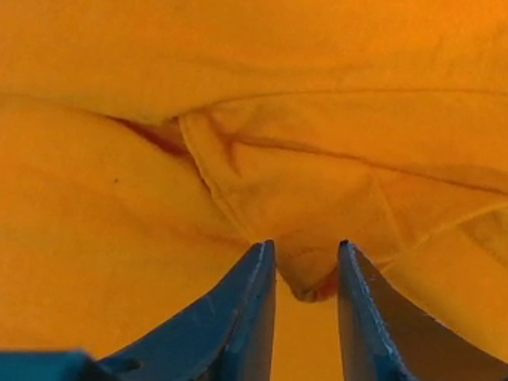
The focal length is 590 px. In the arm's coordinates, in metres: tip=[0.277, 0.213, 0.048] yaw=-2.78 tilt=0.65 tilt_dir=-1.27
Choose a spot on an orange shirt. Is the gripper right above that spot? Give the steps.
Orange shirt: pixel (270, 0)
Where the gripper would land: (301, 231)
Offset right in the picture ≈ -0.008 m
Offset up in the picture ≈ 0.064 m
Picture right, in the arm's axes = (cos(yaw), sin(yaw)) = (cos(-2.78), sin(-2.78)) = (-0.935, -0.354)
Picture up, in the arm's axes = (-sin(yaw), cos(yaw)) = (0.354, -0.935)
Move = offset right · picture right + offset up · picture up = -0.008 · (-0.935, -0.354) + 0.064 · (0.354, -0.935) = (0.030, -0.057) m
New position = tip + move = (0.277, 0.213) + (0.030, -0.057) = (0.307, 0.156) m
Distance to move = √(0.030² + (-0.057)²) = 0.064 m
Lined up (within 0.02 m)? 0.064 ≥ 0.02, so no
